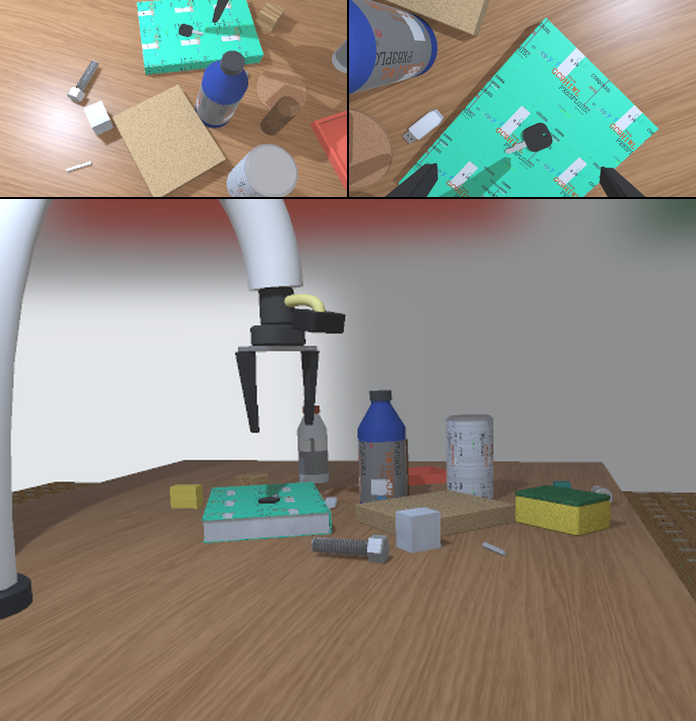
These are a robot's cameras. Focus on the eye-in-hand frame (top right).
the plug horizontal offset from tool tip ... 10.1 cm to the left
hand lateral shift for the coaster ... 16.8 cm to the left
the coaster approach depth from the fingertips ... 11.9 cm
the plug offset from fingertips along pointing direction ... 11.2 cm
